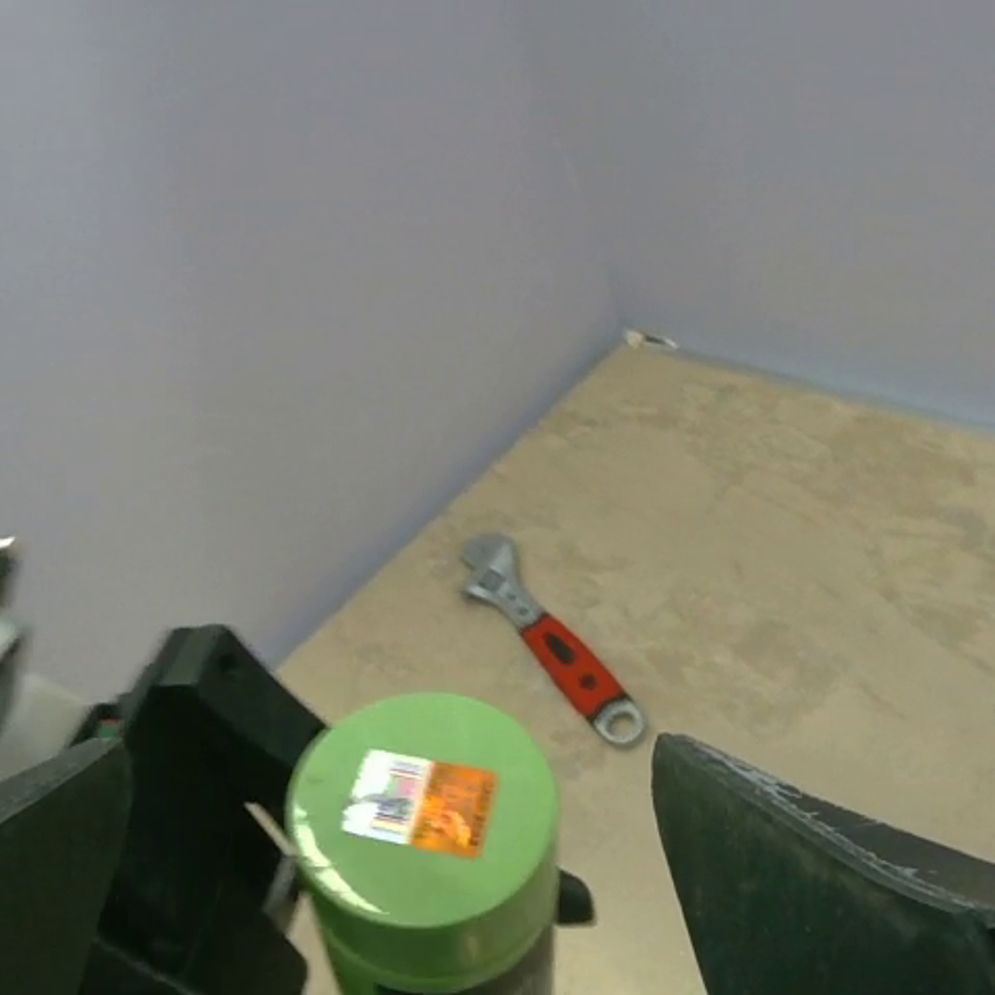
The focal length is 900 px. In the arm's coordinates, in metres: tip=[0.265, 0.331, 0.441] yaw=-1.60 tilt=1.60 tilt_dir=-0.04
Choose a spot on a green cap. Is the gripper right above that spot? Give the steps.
Green cap: pixel (421, 813)
Spot straight below the gripper: (437, 799)
Offset right in the image ≈ -0.003 m
Offset up in the image ≈ -0.003 m
Image right, in the arm's axes = (cos(yaw), sin(yaw)) = (cos(-1.60), sin(-1.60)) = (-0.029, -1.000)
Image up, in the arm's axes = (-sin(yaw), cos(yaw)) = (1.000, -0.029)
Move = offset right · image right + offset up · image up = -0.003 · (-0.029, -1.000) + (-0.003) · (1.000, -0.029) = (-0.003, 0.003) m
Goal = tip + move = (0.265, 0.331) + (-0.003, 0.003) = (0.262, 0.334) m
Distance to move = √((-0.003)² + 0.003²) = 0.004 m
Lined up (within 0.02 m)? 0.004 < 0.02, so yes
